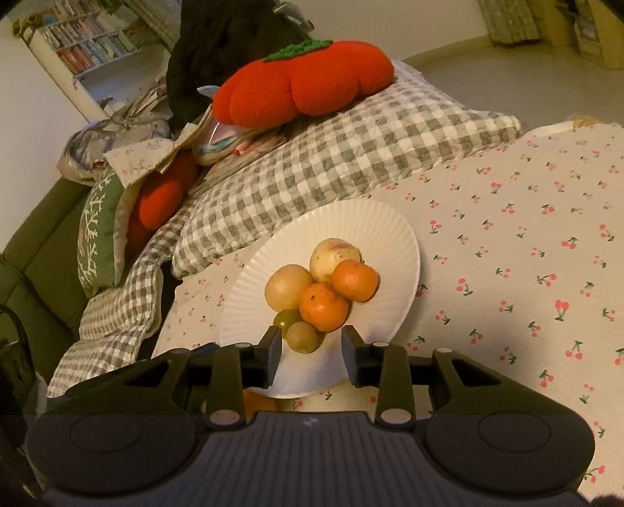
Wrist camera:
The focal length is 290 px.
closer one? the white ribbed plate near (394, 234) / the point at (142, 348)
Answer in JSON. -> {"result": "white ribbed plate near (394, 234)"}
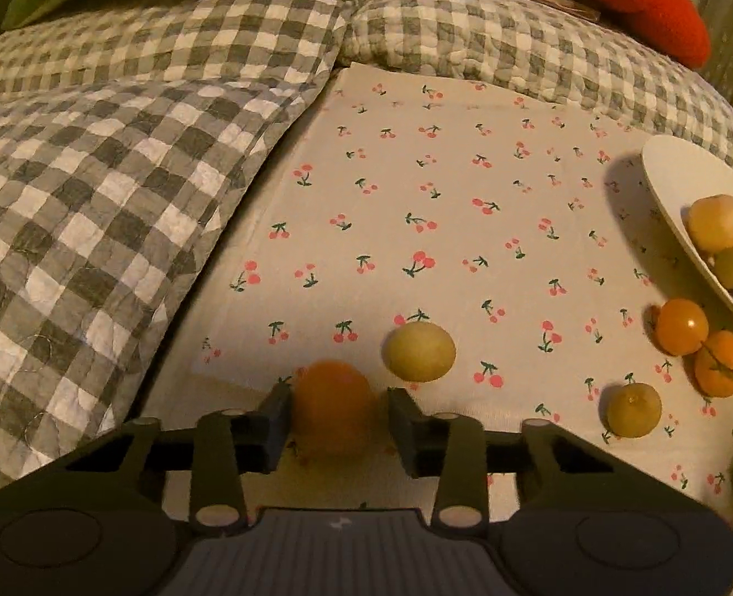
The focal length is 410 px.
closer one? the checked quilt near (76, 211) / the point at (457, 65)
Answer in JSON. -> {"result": "checked quilt near (76, 211)"}
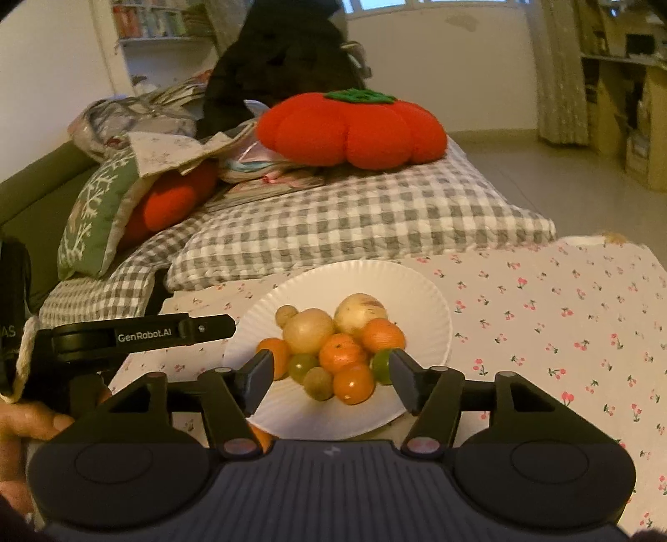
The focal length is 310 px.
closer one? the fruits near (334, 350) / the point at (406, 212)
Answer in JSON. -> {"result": "fruits near (334, 350)"}
